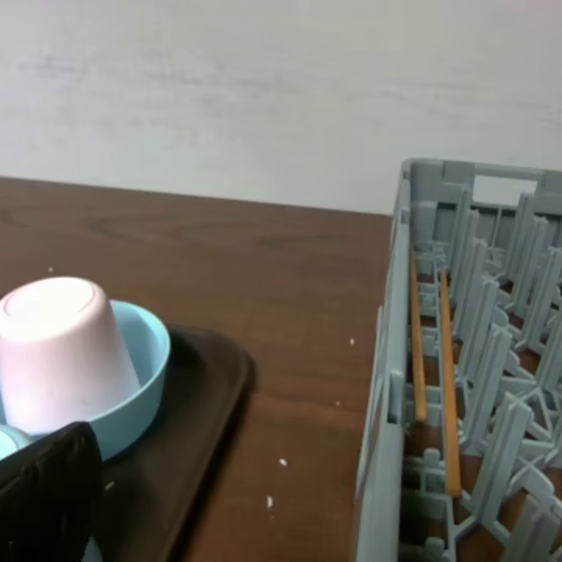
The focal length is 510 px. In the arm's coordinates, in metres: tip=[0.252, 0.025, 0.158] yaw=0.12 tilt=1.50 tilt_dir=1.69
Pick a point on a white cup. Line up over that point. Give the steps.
White cup: at (63, 358)
Going straight down, the gripper lands: below the picture
Offset right in the picture ~ -0.134 m
Offset up in the picture ~ 0.133 m
Picture right, in the arm's axes = (cos(yaw), sin(yaw)) = (cos(0.12), sin(0.12)) = (0.993, 0.120)
Picture up, in the arm's axes = (-sin(yaw), cos(yaw)) = (-0.120, 0.993)
Move = offset right * picture right + offset up * picture up = -0.134 * (0.993, 0.120) + 0.133 * (-0.120, 0.993) = (-0.149, 0.116) m
Goal = tip + move = (0.252, 0.025) + (-0.149, 0.116) = (0.103, 0.141) m
Distance to move = sqrt((-0.149)**2 + 0.116**2) = 0.189 m
Lined up before moving (within 0.02 m)? 0.189 >= 0.02, so no
